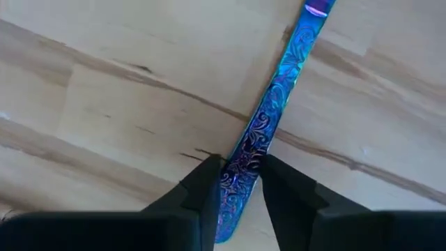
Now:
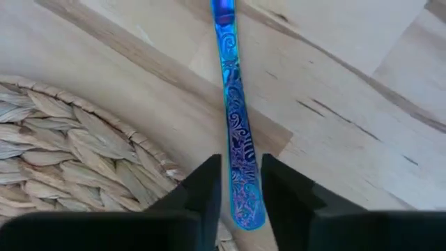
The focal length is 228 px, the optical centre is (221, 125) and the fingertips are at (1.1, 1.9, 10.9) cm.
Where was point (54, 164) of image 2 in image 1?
out of view
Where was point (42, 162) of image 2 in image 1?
out of view
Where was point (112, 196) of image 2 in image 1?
out of view
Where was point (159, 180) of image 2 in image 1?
out of view
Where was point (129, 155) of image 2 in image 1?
out of view
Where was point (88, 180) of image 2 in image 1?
out of view
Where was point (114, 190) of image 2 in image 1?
out of view
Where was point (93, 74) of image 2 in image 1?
out of view
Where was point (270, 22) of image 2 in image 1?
[131, 75]
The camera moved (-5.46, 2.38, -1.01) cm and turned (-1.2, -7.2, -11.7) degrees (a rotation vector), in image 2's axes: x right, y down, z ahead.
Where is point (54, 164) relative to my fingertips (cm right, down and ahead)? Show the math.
Match in image 1: out of view, so can't triangulate
Depth ≈ 14.0 cm
Right of the camera = (x − centre x) × depth / focal length = (54 − 221) × 14.0 / 228 = -10.3 cm
Down from the camera = (y − centre y) × depth / focal length = (164 − 125) × 14.0 / 228 = 2.4 cm
Offset = (right, down, depth) − fingertips = (-10.3, 2.4, 14.0) − (1.1, 1.9, 10.9) = (-11.4, 0.5, 3.1) cm
Would the fingertips close on that exact spot? no
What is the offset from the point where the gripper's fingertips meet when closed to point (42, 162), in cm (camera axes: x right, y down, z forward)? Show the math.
Match in image 1: out of view, so can't triangulate
Depth ≈ 13.8 cm
Right of the camera ≈ -11.0 cm
Down from the camera ≈ 2.2 cm
Offset = (right, down, depth) − fingertips = (-11.0, 2.2, 13.8) − (1.1, 1.9, 10.9) = (-12.1, 0.3, 2.9) cm
Would the fingertips close on that exact spot? no
